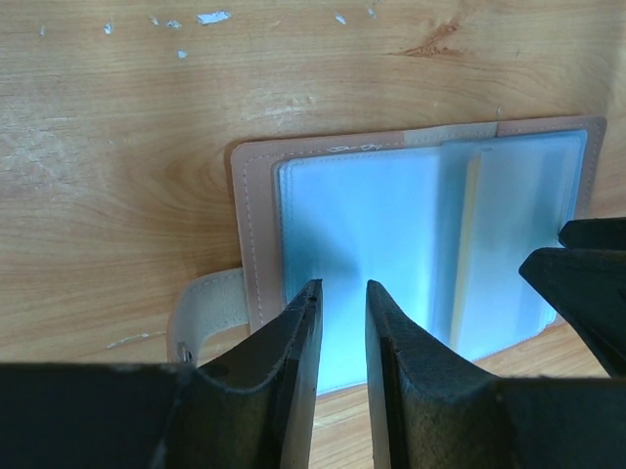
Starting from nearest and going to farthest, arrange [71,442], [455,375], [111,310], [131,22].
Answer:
[71,442] → [455,375] → [131,22] → [111,310]

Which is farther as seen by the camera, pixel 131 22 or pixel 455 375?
pixel 131 22

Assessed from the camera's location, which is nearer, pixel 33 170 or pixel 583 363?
pixel 33 170

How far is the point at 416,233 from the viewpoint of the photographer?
0.520 ft

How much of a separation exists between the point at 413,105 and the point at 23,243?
12.7 cm

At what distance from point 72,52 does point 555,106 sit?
172mm

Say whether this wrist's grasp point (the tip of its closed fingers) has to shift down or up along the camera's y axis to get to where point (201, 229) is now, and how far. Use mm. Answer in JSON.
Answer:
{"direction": "up", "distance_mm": 21}

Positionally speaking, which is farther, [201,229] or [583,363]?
[583,363]

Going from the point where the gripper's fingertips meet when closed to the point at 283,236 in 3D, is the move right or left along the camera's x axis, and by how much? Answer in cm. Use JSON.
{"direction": "left", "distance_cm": 2.0}

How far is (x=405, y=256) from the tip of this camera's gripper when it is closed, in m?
0.029

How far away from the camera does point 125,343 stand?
0.462 ft

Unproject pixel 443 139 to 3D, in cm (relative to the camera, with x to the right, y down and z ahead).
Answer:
(4.9, -3.5, 15.4)

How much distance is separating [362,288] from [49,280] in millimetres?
100

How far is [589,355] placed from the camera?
238 millimetres

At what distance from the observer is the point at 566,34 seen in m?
0.160

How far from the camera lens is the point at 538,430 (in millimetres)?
29

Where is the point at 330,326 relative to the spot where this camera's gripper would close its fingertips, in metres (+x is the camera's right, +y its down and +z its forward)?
(-0.004, 0.016, 0.012)

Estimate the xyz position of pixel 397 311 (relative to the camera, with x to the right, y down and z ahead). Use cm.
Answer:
(2.3, 2.0, 11.1)

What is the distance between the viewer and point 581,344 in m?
0.232

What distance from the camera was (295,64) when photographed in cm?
13.0

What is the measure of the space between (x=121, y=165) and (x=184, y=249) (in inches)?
1.22

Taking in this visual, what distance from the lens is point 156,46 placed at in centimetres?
11.7

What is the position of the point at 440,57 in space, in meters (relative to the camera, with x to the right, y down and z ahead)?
(0.045, -0.062, 0.145)

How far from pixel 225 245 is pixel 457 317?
103 mm

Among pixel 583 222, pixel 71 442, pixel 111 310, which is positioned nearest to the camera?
pixel 71 442

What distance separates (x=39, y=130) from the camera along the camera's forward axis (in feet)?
0.376

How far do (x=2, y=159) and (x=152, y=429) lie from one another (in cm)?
11.2
